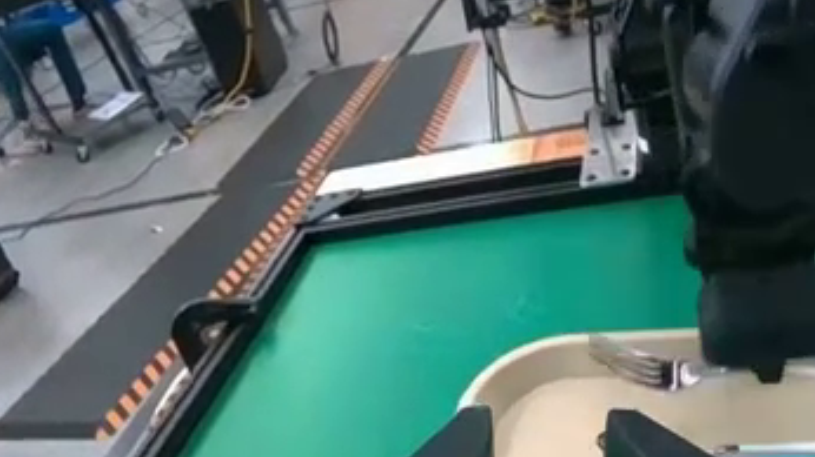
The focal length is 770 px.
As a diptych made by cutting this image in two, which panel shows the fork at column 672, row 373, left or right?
right

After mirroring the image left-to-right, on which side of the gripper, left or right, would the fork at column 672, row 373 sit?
left

